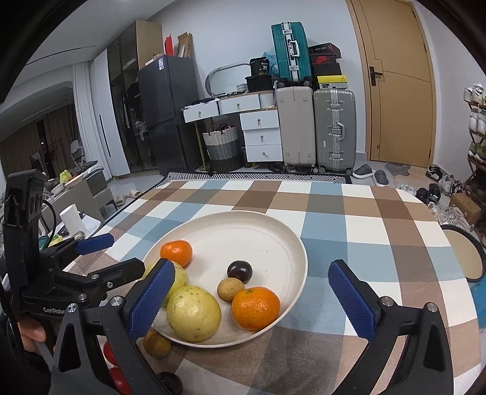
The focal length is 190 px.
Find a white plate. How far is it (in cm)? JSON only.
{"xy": [220, 239], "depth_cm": 25.6}
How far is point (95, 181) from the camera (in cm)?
120.3
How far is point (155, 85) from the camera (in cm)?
142.7
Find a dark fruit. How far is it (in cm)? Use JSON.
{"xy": [240, 269], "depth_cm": 18.0}
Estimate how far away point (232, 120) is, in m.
1.862
